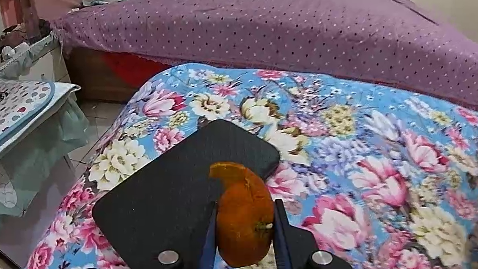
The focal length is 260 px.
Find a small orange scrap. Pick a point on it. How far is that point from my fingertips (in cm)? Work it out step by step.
Where the fingertips would meet: pixel (243, 213), depth: about 13.1 cm
Small orange scrap: pixel (245, 216), depth: about 9.9 cm
Ahead = object depth - fingertip depth = 9.9 - 13.1 = -3.2 cm
Right of the fingertips: about 0.1 cm
Down from the fingertips: about -0.7 cm
Distance = sqrt(ahead^2 + right^2 + down^2) = sqrt((-3.2)^2 + 0.1^2 + (-0.7)^2) = 3.3 cm
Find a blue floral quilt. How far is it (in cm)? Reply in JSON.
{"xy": [386, 174], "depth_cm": 21.7}
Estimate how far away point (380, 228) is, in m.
0.179
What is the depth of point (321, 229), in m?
0.180
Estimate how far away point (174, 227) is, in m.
0.169
